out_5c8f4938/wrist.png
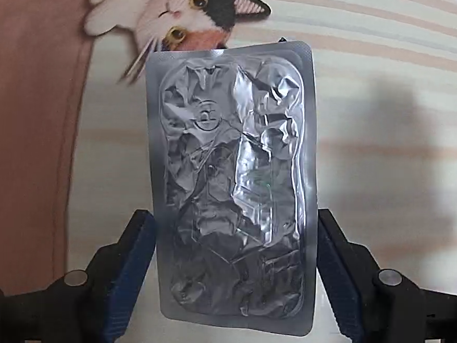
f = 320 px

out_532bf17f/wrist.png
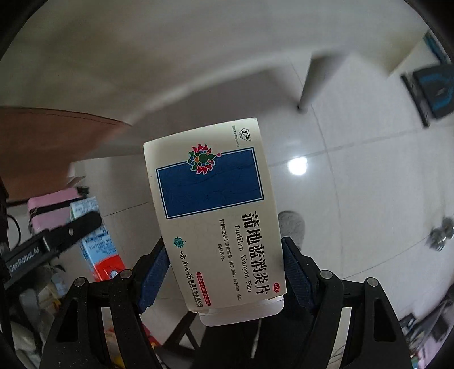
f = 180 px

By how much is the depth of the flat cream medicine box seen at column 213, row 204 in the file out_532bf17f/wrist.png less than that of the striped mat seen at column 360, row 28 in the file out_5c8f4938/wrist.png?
0.207 m.
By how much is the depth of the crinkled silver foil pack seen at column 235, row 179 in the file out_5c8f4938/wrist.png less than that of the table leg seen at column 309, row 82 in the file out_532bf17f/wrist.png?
0.232 m.
